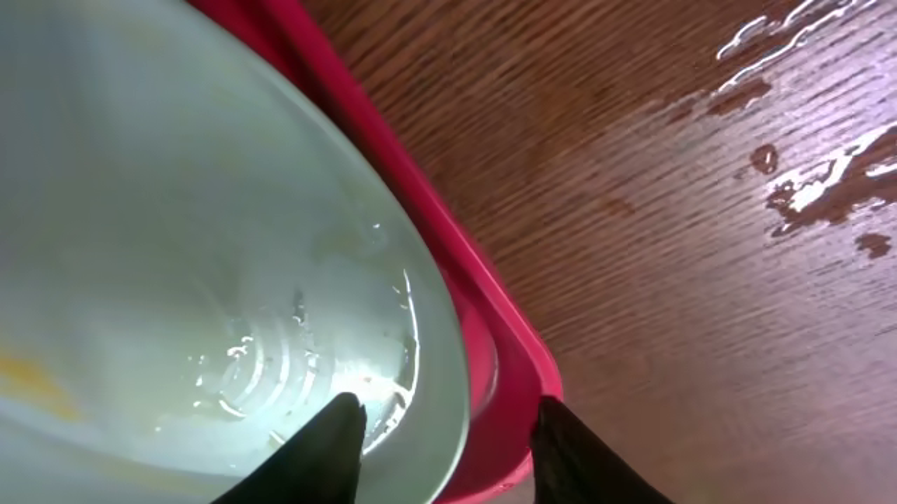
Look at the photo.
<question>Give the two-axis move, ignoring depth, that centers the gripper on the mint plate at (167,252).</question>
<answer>7.1 centimetres left; 2.3 centimetres up.</answer>
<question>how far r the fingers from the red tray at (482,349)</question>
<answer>Roughly 3.1 centimetres.</answer>
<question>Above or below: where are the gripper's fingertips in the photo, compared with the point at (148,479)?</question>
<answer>Above.</answer>
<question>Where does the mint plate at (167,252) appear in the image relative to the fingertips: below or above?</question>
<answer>Above.</answer>
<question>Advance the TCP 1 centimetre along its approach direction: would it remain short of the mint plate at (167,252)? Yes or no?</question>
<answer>Yes.</answer>
